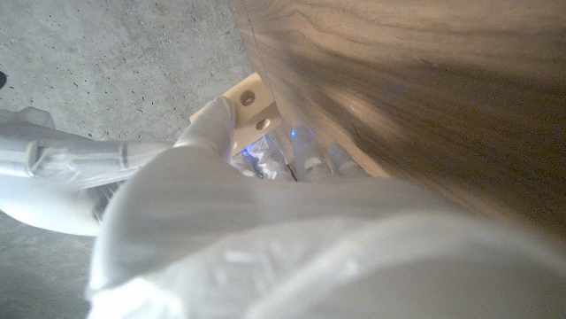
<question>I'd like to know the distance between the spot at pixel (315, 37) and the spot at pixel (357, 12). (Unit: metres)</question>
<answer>0.07 m.</answer>
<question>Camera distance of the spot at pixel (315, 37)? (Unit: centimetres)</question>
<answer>20 cm.</answer>
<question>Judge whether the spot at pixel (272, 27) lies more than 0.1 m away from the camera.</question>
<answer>Yes.</answer>
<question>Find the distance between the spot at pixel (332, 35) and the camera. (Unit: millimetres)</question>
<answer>167 mm.</answer>
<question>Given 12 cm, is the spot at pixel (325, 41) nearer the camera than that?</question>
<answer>No.</answer>
